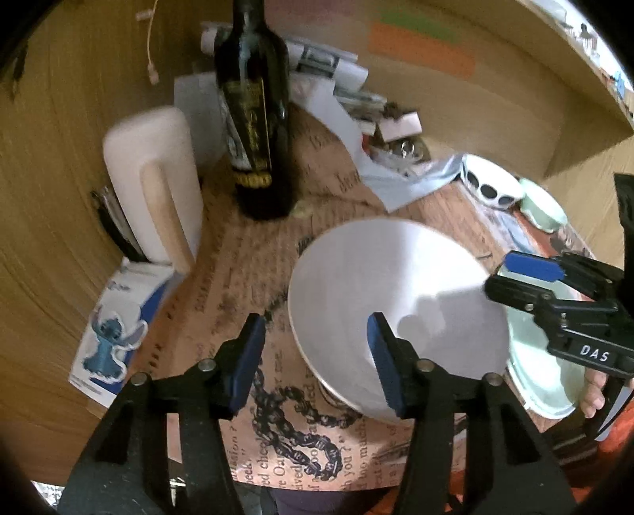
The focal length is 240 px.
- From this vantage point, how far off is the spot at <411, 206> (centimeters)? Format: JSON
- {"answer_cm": 31.3}
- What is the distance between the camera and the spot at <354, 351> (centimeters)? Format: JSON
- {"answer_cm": 15.5}
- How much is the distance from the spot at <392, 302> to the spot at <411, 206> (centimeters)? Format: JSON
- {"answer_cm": 17.6}
